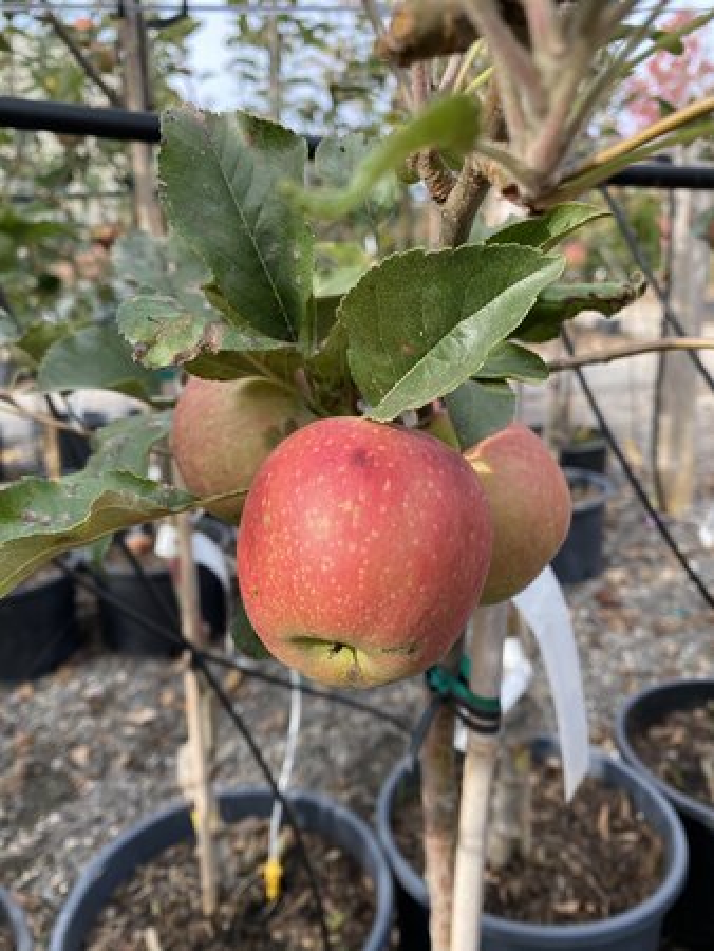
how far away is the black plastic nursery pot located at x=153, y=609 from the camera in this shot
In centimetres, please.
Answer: 226.9cm.
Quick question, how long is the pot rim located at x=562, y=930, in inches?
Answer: 10.9in.
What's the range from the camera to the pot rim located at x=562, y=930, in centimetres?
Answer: 118.4cm.
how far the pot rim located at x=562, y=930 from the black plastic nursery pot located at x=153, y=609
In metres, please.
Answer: 1.226m.
